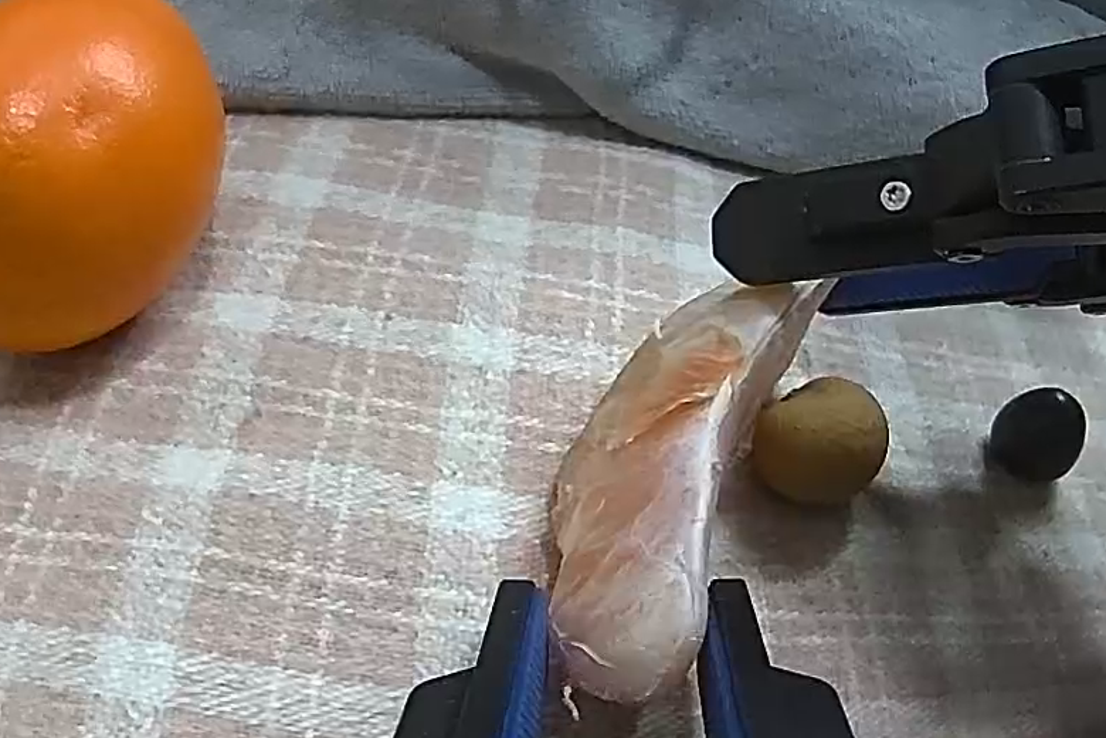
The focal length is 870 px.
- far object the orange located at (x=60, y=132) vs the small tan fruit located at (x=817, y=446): The small tan fruit.
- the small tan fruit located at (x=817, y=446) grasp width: 0.027 m.
